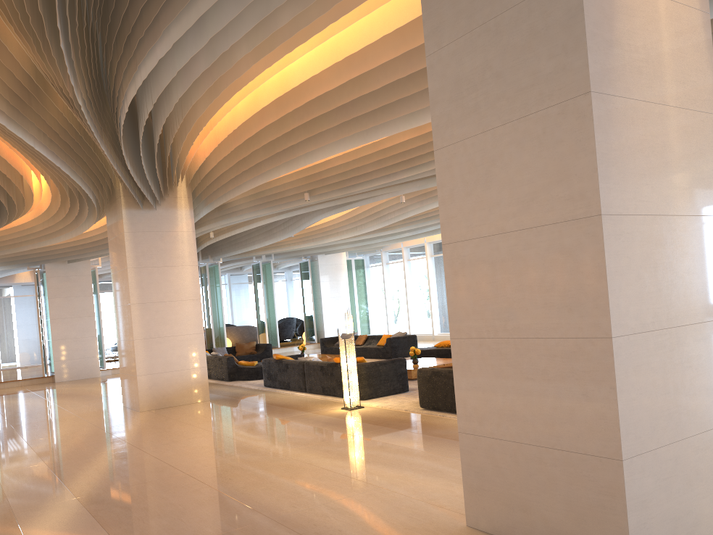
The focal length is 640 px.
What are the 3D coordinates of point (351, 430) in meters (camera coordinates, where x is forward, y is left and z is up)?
(7.79, 0.06, -1.99)

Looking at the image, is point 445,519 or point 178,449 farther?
point 178,449

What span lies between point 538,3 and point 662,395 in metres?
2.23

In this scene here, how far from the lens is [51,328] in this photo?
19306mm

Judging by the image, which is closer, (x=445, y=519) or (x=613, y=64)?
(x=613, y=64)

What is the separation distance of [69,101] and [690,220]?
5.78m

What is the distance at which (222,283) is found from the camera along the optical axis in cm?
3036

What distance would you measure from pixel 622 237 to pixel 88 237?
1624cm

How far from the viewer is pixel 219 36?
542 cm

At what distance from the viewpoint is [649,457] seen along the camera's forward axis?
327 centimetres

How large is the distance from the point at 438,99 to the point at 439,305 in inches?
736

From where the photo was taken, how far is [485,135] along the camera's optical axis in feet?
12.8

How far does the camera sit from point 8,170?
32.1 feet

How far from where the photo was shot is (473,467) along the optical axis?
408 cm

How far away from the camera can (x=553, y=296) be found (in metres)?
3.49

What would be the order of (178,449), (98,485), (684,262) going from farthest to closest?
(178,449) → (98,485) → (684,262)

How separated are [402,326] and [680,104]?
829 inches

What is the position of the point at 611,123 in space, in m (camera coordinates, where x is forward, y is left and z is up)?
(3.33, -1.32, 0.75)

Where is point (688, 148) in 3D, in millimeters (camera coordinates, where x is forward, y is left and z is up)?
(3715, -1937, 691)

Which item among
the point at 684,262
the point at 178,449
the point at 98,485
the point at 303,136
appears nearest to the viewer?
the point at 684,262

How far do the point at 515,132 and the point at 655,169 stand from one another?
792mm

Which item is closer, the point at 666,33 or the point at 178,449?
the point at 666,33

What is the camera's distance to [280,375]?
12.4m
